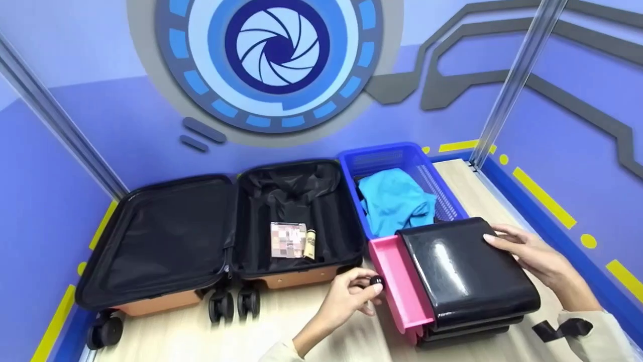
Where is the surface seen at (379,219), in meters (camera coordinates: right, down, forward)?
(0.165, 0.116, 0.707)

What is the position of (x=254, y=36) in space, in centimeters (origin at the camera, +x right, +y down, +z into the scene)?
(-14.2, -31.5, 60.1)

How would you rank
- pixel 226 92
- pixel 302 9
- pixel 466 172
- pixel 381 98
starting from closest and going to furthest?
pixel 302 9, pixel 226 92, pixel 381 98, pixel 466 172

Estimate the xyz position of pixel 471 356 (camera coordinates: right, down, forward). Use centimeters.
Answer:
(31.6, 37.1, 54.6)

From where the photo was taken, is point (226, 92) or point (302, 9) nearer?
point (302, 9)

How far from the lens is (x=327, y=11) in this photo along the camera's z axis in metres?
0.584

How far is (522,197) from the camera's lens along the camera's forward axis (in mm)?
838

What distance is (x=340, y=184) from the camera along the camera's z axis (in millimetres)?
829

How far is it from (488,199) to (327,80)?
61.3cm

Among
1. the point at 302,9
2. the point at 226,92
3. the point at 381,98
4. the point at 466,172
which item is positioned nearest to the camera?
the point at 302,9

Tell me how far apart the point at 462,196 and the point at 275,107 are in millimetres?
645

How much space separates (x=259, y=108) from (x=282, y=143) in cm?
13.9

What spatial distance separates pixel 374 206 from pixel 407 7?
487mm

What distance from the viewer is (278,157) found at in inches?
33.65

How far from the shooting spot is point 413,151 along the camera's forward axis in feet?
2.843

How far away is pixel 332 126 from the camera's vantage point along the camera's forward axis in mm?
817

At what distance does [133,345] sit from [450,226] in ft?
2.435

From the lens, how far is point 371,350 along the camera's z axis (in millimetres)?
564

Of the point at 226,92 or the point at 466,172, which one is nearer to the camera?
the point at 226,92

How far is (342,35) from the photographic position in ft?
2.068

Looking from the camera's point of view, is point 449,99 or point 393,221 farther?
point 449,99

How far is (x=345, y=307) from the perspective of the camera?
455 millimetres

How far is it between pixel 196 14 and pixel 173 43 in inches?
3.31
